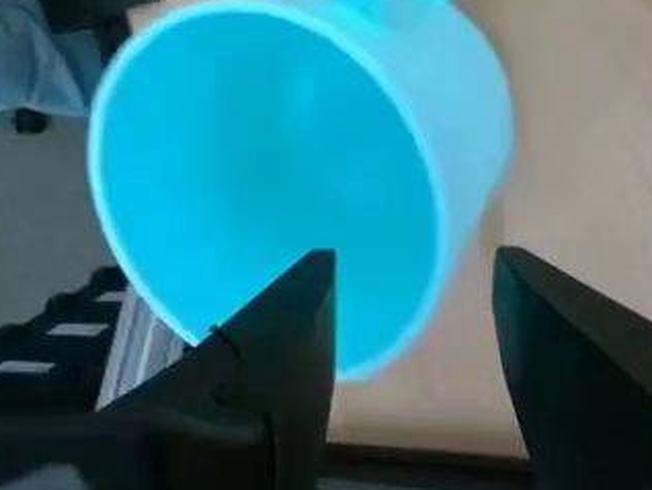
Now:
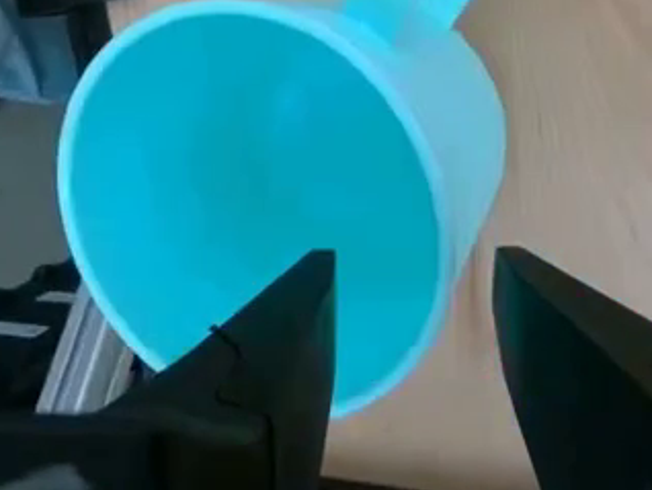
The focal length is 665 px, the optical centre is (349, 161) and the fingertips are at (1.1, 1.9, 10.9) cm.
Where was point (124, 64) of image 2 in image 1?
[137, 70]
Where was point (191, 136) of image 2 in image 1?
[209, 130]
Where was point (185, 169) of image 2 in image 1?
[206, 161]
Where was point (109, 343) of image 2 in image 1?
[159, 334]
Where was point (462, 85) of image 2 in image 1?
[458, 59]
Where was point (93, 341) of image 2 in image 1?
[144, 334]
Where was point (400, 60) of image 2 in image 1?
[391, 43]
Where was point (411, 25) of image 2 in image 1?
[398, 6]
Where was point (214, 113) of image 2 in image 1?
[228, 107]
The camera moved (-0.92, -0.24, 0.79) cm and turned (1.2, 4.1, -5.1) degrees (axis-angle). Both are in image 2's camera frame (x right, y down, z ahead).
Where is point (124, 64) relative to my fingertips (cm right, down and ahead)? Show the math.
In image 1: (137, 70)
Lens distortion: small
With the camera's turn undone = (137, 70) rotated by (-1.2, -4.1, 5.1) degrees = (93, 61)
Disparity in x = 93 - 124 = -31 px
Pixels from centre = 93 - 349 = -256 px
Depth = (focal length × move right - pixels from centre × move ahead) / disparity = (665 × (-0.92) - (-256) × 0.79) / (-31) = (-611.8 - (-202.24)) / (-31) = -409.56 / (-31) = 13.2 cm
Right of the camera = (x - centre x) × depth / focal length = (124 - 349) × 13.2 / 665 = -4.5 cm
Down from the camera = (y - centre y) × depth / focal length = (64 - 161) × 13.2 / 665 = -1.9 cm
From the fingertips = (right, down, depth) - fingertips = (-4.5, -1.9, 13.2) - (1.1, 1.9, 10.9) = (-5.6, -3.8, 2.3) cm
Would the fingertips close on that exact spot? no
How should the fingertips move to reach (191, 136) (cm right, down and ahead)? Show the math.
In image 1: (209, 130)
Lens distortion: small
With the camera's turn undone = (209, 130) rotated by (-1.2, -4.1, 5.1) degrees = (161, 129)
Disparity in x = 161 - 191 = -30 px
Pixels from centre = 161 - 349 = -188 px
Depth = (focal length × move right - pixels from centre × move ahead) / disparity = (665 × (-0.92) - (-188) × 0.79) / (-30) = (-611.8 - (-148.52)) / (-30) = -463.28 / (-30) = 15.4 cm
Right of the camera = (x - centre x) × depth / focal length = (191 - 349) × 15.4 / 665 = -3.7 cm
Down from the camera = (y - centre y) × depth / focal length = (136 - 161) × 15.4 / 665 = -0.6 cm
From the fingertips = (right, down, depth) - fingertips = (-3.7, -0.6, 15.4) - (1.1, 1.9, 10.9) = (-4.8, -2.5, 4.5) cm
Would the fingertips close on that exact spot? no
